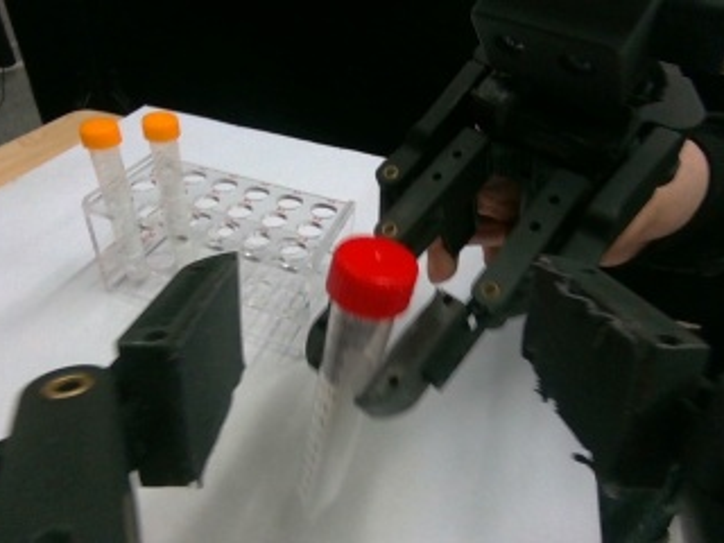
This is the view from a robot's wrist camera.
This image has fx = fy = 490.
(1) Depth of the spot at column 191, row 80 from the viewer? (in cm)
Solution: 120.6cm.
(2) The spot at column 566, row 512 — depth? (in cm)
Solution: 25.3cm.
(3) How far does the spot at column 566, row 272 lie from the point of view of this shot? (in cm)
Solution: 8.9cm.
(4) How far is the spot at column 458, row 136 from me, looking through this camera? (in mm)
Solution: 172mm.
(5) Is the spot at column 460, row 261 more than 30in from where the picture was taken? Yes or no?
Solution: No.
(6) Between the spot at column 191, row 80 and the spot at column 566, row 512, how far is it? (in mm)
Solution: 1246mm.
